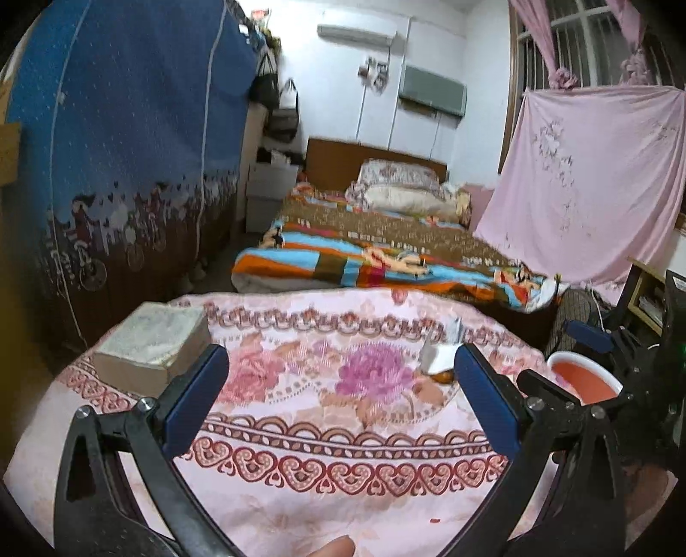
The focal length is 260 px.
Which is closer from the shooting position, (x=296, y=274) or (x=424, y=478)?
(x=424, y=478)

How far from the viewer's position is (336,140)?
227.2 centimetres

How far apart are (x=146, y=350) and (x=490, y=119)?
2.530 meters

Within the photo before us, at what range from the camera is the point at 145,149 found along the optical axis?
58.8 centimetres

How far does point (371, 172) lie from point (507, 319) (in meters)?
1.744

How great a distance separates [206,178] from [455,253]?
126.1 cm

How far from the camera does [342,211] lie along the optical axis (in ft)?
5.594

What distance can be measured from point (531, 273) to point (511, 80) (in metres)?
1.597

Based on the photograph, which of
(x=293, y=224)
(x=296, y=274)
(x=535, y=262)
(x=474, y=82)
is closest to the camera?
(x=296, y=274)

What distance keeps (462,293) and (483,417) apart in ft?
2.321

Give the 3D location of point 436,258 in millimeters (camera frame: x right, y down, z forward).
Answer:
(422, -65, 1079)

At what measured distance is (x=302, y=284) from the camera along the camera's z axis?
2.012ft

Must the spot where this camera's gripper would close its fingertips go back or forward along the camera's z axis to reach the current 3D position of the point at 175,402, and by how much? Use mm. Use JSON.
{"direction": "back", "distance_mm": 68}

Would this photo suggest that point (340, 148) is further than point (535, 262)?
Yes

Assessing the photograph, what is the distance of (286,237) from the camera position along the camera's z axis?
90.6cm

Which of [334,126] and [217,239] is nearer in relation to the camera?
[217,239]

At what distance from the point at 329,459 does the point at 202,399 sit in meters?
0.114

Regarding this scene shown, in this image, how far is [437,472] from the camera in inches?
5.54

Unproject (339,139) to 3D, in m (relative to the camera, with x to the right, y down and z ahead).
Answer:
(0.013, -1.289, 2.322)

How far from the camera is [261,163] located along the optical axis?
2083 millimetres

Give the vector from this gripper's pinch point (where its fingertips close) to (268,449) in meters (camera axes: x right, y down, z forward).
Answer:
(-0.048, 0.085, 0.016)

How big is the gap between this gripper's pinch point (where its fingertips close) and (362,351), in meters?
0.141

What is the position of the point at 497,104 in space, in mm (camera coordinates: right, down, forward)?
(1326, -1400, 1554)

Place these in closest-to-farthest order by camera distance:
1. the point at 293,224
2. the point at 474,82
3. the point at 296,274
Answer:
1. the point at 296,274
2. the point at 293,224
3. the point at 474,82

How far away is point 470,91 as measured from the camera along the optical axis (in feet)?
6.362

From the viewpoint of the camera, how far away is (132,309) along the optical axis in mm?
646

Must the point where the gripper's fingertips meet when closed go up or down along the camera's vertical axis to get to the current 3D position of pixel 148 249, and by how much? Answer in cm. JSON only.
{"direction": "up", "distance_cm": 11.6}
